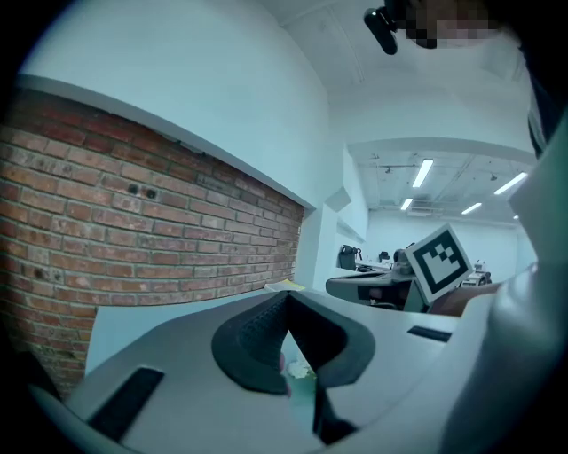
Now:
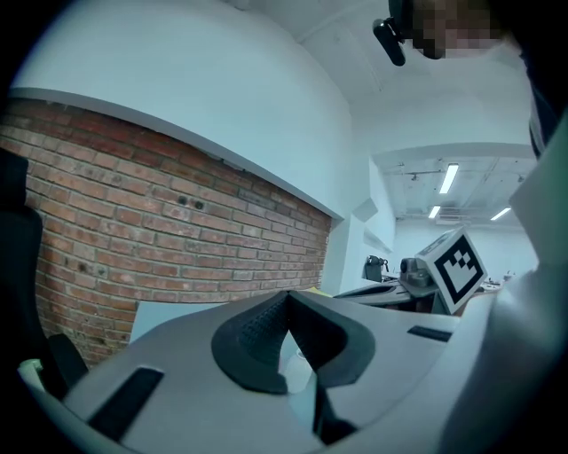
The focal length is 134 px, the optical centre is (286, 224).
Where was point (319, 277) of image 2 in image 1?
[291, 269]
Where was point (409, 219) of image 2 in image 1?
[382, 210]
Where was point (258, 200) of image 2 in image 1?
[220, 187]
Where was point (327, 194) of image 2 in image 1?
[298, 182]
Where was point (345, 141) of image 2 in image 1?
[320, 129]
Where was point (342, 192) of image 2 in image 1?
[314, 181]
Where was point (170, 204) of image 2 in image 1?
[121, 194]
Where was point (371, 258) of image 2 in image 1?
[345, 247]
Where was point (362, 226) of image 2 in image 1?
[335, 216]
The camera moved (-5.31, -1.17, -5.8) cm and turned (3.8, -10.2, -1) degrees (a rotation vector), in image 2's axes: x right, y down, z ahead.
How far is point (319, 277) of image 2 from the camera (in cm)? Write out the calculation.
Match in image 1: (291, 269)
Lens distortion: small
Corrected for the turn = (291, 269) rotated by (-3.8, 10.2, 1) degrees = (315, 281)
Disparity in x = 315 - 319 = -4 px, too small to triangulate
Depth by eye ≈ 113.8 cm
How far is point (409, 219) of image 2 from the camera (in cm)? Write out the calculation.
Match in image 1: (382, 210)
Lens distortion: too large to triangulate
Depth by eye ≈ 422.0 cm
